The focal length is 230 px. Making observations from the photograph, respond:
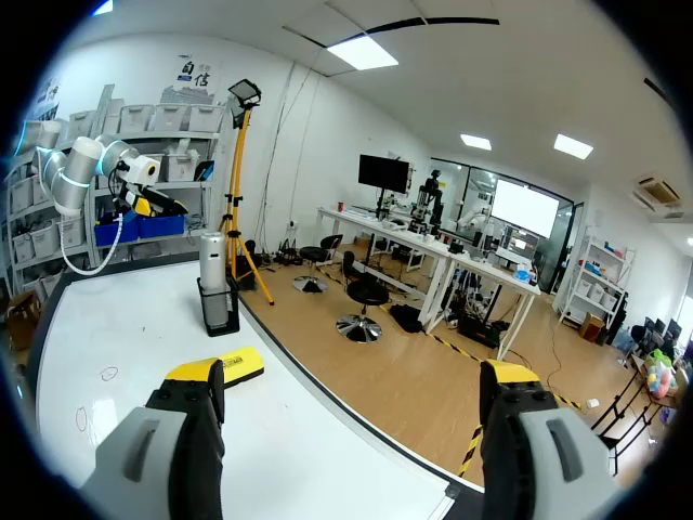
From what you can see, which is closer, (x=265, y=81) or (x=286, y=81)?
(x=265, y=81)

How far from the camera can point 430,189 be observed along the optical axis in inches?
138.01

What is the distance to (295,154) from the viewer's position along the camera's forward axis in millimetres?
2644

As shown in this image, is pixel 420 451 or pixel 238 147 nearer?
pixel 420 451

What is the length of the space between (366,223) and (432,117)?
9.192ft

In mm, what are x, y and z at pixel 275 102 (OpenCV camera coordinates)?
(-922, -1965, 2134)

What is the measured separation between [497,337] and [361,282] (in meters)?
1.497

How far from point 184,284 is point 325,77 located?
332.2 centimetres

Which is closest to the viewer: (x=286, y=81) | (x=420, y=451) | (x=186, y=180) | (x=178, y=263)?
(x=178, y=263)

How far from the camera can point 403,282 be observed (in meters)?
2.982

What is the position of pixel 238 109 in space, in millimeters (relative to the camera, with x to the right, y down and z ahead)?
(-1067, -1462, 1590)

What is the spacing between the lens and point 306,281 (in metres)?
2.426

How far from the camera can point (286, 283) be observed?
2.304 meters

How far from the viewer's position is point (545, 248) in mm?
4059

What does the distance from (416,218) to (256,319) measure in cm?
297.0

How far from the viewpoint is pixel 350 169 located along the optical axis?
3.451 meters

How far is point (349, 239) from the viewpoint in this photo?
4.077 m

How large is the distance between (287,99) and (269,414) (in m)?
3.084

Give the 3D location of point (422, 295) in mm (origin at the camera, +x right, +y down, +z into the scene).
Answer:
(760, 323, 2355)

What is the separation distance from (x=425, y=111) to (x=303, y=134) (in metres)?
2.111

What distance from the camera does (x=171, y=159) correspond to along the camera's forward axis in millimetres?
1218

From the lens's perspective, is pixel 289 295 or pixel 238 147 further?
pixel 289 295

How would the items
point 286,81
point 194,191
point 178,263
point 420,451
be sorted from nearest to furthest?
point 178,263
point 420,451
point 194,191
point 286,81
